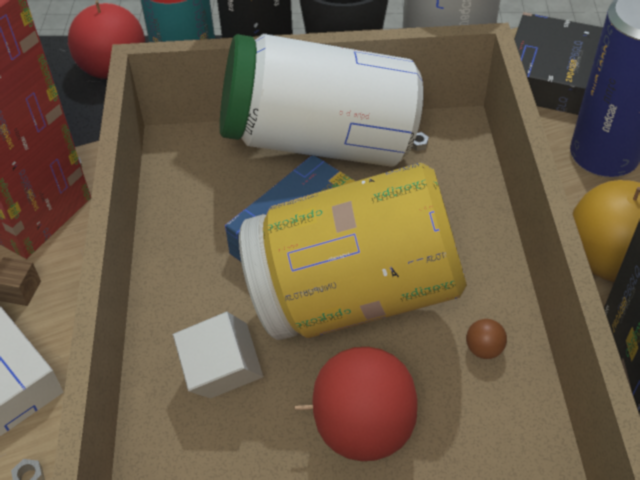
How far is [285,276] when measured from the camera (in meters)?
0.492

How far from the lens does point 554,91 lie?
69.5cm

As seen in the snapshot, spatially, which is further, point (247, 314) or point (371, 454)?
point (247, 314)

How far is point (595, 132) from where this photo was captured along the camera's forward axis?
63.1 centimetres

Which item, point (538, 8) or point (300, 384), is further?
point (538, 8)

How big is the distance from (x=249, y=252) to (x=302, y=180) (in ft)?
0.416

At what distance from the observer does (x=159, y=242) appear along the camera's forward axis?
625mm

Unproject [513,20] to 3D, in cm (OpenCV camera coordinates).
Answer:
(46.2, -52.4, 208.1)

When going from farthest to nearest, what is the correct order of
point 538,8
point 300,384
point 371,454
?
point 538,8 > point 300,384 > point 371,454

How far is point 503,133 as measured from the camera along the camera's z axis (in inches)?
25.60

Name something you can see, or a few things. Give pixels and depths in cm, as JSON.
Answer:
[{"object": "box", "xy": [557, 59], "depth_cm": 70.5}, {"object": "jar", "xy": [320, 100], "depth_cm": 58.4}]

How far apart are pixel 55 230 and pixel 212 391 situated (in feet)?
0.632

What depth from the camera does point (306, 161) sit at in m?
0.628

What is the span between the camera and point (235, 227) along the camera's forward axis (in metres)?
0.590

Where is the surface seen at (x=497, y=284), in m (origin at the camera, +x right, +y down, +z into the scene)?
(0.121, 0.030, 0.595)

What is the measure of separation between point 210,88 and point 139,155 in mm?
76

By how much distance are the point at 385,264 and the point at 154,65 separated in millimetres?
277

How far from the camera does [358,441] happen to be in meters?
0.475
